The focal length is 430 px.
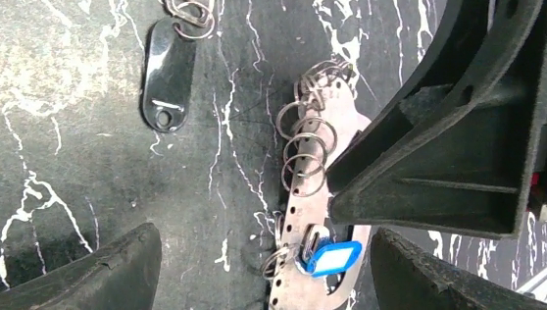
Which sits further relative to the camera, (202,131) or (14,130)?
(202,131)

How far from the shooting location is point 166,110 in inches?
7.17

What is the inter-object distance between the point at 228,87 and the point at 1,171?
0.339 ft

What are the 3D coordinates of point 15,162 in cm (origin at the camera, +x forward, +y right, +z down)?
(14.5, -8.9, 0.3)

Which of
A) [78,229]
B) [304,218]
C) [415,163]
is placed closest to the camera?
[78,229]

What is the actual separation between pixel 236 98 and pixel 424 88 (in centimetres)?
9.0

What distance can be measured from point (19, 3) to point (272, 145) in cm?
12.6

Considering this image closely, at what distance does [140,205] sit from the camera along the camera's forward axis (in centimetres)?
17.6

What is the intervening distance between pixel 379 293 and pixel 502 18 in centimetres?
10.5

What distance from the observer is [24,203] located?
14.7 cm

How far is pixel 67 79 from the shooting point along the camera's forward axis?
15.7 cm

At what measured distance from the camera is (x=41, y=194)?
150mm

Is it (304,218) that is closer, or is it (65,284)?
(65,284)

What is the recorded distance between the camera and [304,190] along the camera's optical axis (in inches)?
9.55

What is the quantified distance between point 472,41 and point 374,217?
0.090 meters

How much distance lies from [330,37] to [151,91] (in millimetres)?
126

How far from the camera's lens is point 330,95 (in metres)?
0.259

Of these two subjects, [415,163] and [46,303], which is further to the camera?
[415,163]

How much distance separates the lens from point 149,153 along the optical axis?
0.179 m

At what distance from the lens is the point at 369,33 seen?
0.937 feet

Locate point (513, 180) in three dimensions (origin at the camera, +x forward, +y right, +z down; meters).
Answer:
(0.171, 0.097, 0.010)

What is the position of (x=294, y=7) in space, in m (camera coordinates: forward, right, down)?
(0.238, 0.011, -0.080)

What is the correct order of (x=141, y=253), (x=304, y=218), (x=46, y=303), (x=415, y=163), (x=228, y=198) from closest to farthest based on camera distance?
(x=46, y=303) < (x=141, y=253) < (x=415, y=163) < (x=228, y=198) < (x=304, y=218)
